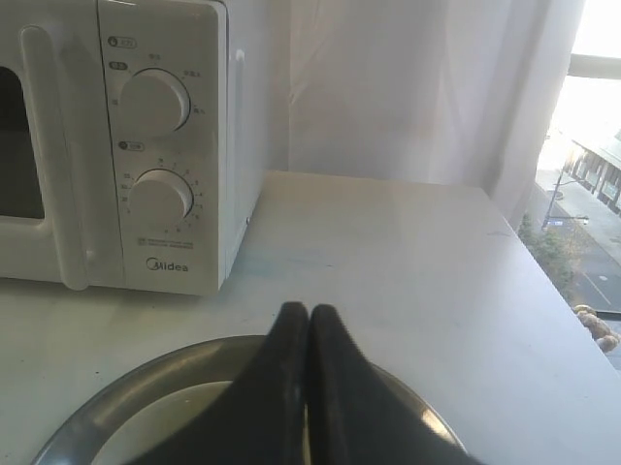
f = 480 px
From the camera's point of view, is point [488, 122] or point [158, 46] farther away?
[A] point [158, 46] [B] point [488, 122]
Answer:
[B] point [488, 122]
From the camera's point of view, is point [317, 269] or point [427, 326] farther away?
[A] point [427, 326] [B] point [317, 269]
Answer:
[B] point [317, 269]
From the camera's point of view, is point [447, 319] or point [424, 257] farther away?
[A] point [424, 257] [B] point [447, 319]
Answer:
[A] point [424, 257]
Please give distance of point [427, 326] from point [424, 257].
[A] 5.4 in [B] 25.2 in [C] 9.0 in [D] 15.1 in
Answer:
[A] 5.4 in
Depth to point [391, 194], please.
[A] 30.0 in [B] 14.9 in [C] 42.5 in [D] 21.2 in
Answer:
[A] 30.0 in
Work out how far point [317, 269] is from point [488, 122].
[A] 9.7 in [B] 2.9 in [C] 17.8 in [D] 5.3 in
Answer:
[C] 17.8 in
